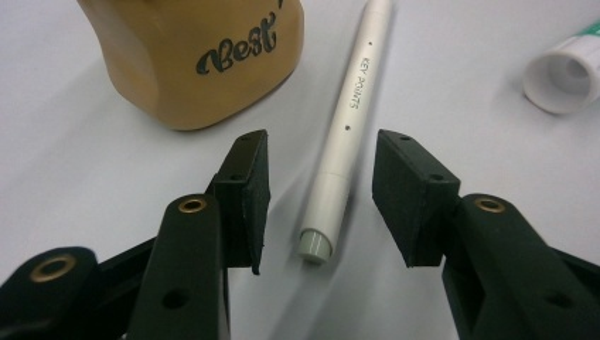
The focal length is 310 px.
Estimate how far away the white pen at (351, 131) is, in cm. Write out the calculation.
True size ≈ 1.3 cm
Edges: (331, 126), (363, 134)
Size in the image = √((363 - 331)² + (134 - 126)²) = 33 px
Depth = focal length · true size / size in the image = 310 · 1.3 / 33 = 12.2 cm
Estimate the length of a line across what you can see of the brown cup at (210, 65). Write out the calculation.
True size ≈ 7.5 cm
Edges: (106, 65), (296, 65)
Size in the image = 296 - 106 = 190 px
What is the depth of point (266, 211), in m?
0.103
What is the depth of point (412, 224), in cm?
7.8
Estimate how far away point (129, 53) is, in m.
0.100
